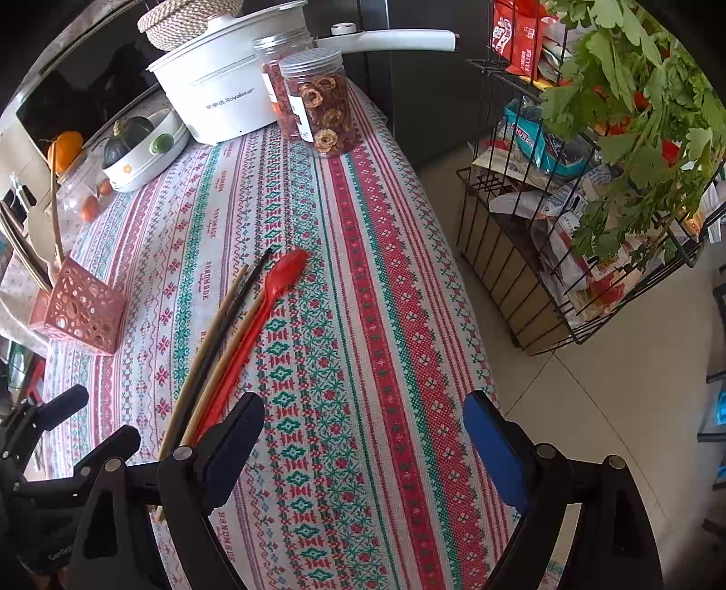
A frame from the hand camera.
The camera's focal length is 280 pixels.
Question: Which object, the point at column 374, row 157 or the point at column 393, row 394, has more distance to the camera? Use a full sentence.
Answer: Looking at the point at column 374, row 157 and the point at column 393, row 394, the one further back is the point at column 374, row 157.

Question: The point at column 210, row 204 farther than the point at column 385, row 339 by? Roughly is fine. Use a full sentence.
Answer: Taking the point at column 385, row 339 as the reference, the point at column 210, row 204 is farther away by 3 inches.

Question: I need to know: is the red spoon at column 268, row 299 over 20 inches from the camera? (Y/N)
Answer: N

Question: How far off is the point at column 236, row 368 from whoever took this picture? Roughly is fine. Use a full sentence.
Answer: In camera coordinates, the point at column 236, row 368 has a depth of 7 inches.

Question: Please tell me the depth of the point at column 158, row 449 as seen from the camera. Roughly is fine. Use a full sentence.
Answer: The point at column 158, row 449 has a depth from the camera of 7 inches.

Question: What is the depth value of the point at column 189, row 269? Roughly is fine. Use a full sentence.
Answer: The z-distance from the camera to the point at column 189, row 269 is 9 inches.

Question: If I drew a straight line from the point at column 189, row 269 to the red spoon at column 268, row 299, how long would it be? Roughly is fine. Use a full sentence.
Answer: As the crow flies, the point at column 189, row 269 to the red spoon at column 268, row 299 is 4 inches.

